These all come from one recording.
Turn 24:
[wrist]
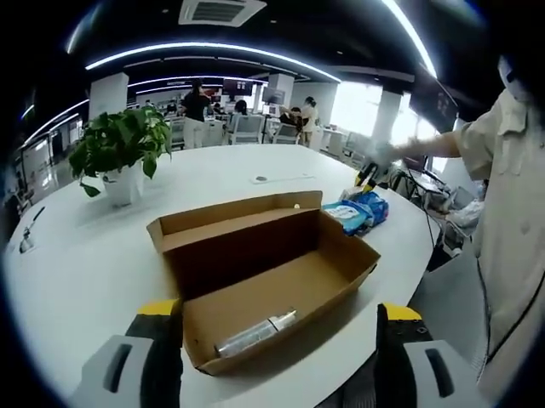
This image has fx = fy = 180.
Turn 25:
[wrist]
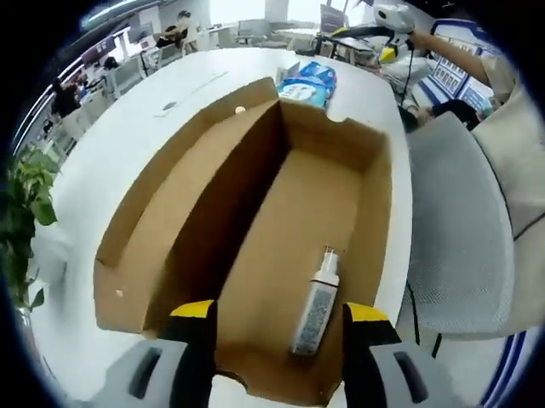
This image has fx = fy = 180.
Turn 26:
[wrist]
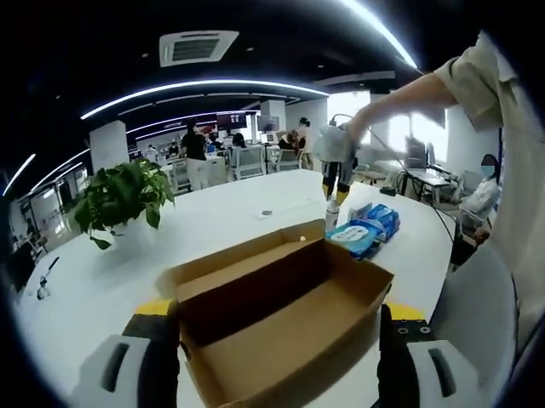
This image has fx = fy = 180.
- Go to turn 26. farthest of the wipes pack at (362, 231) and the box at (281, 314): wipes pack
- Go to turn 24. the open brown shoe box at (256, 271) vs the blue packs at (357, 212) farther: blue packs
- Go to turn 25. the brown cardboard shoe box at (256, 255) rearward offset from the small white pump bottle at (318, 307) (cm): 4.7
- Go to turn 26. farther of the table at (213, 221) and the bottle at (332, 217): table
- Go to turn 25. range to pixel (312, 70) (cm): 33.3
